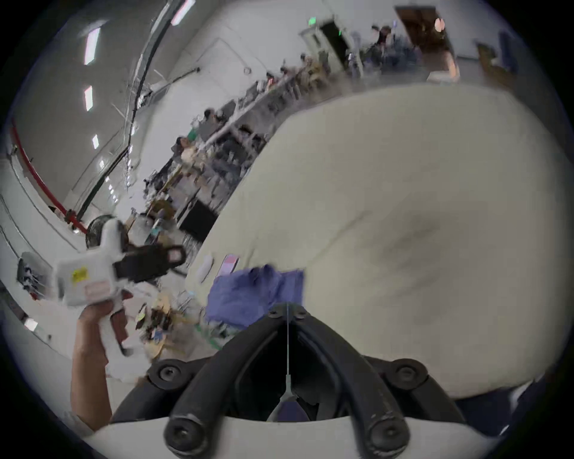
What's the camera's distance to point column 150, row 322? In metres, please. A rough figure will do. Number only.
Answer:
0.98
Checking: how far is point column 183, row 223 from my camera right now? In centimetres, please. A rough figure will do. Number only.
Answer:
152
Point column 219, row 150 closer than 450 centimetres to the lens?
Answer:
Yes.
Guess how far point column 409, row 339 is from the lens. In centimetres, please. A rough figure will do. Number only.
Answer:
21
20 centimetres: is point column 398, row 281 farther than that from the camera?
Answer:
Yes.
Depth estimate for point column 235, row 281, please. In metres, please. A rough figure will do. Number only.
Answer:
0.43
